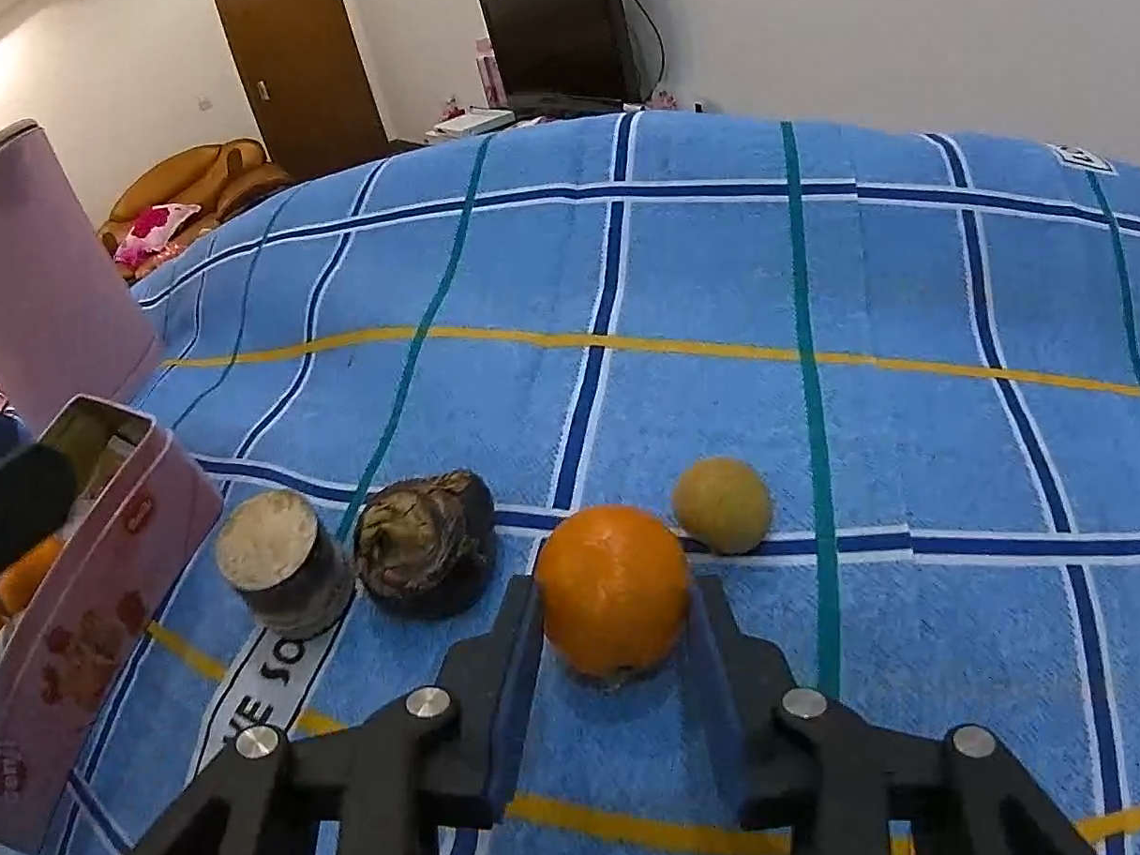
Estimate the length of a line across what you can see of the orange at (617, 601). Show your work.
Physical size ≈ 3.7 cm
Edges: (600, 507), (630, 673)
Size in the image = √((630 - 600)² + (673 - 507)²) = 169 px
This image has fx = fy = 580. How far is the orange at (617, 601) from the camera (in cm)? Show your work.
Distance from the camera = focal length × physical size / size in the image = 580 × 3.7 / 169 = 12.7 cm
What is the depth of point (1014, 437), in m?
0.155
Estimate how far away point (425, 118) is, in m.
3.008
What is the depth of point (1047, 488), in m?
0.139
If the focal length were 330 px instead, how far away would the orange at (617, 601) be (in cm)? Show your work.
Distance from the camera = focal length × physical size / size in the image = 330 × 3.7 / 169 = 7.2 cm
